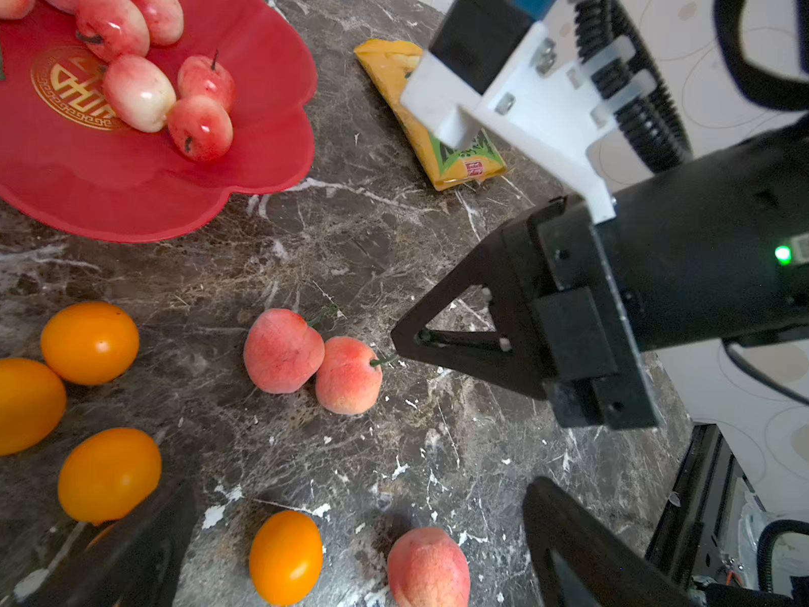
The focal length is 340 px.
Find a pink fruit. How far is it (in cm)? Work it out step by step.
Location: (428, 561)
Edges: (388, 567), (467, 567)
Apparent size = 467 - 388 = 79 px
Physical size ≈ 4.1 cm
Distance from the camera = focal length · physical size / apparent size = 340 · 4.1 / 79 = 17.6 cm
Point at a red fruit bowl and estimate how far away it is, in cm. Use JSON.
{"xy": [30, 135], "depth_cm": 17.8}
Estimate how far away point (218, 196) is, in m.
0.17
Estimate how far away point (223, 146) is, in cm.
21.1
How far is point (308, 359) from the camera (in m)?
0.17
